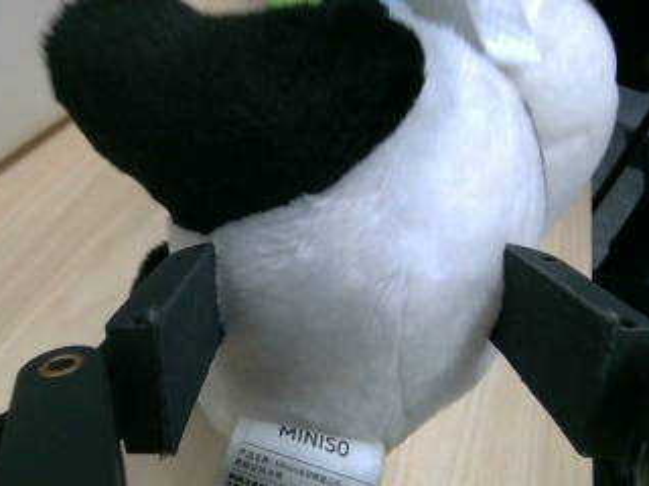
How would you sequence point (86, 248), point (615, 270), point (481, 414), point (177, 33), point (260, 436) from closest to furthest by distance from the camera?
1. point (177, 33)
2. point (260, 436)
3. point (481, 414)
4. point (86, 248)
5. point (615, 270)

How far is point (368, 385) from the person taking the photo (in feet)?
0.301

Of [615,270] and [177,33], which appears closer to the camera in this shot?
[177,33]

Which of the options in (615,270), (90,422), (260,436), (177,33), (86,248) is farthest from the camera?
(615,270)

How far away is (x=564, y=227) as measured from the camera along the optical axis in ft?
0.905

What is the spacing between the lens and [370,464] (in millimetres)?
92

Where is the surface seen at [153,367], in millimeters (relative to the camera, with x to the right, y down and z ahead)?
(-25, 18, 63)

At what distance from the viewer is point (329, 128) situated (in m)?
0.082

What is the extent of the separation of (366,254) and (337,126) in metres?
0.025

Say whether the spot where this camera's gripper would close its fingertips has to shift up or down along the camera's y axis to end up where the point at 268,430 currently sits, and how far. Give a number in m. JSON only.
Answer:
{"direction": "down", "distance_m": 0.034}

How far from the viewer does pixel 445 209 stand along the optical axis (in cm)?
9.0

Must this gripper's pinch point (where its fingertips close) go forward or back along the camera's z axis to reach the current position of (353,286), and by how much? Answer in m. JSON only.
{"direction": "back", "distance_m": 0.030}

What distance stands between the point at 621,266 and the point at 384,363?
50.7 cm

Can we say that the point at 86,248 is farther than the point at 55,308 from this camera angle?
Yes

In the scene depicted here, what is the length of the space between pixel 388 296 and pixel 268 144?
3.6 cm

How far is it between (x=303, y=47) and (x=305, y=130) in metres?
0.014

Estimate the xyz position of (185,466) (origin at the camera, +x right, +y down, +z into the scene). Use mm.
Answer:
(-57, 91, 177)

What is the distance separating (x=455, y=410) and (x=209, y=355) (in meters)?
0.154

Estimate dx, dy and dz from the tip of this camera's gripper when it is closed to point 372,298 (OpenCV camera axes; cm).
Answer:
(0.0, 0.4, -2.9)

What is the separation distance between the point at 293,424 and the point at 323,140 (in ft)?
0.200

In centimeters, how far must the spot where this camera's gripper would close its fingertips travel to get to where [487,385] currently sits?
13.6

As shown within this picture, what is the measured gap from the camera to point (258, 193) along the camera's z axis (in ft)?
0.267

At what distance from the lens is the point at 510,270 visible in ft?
0.307

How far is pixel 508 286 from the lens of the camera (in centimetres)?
9.5

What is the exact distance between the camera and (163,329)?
64mm

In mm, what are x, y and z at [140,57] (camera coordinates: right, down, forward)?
(-30, -31, 71)

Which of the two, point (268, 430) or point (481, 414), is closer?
point (268, 430)
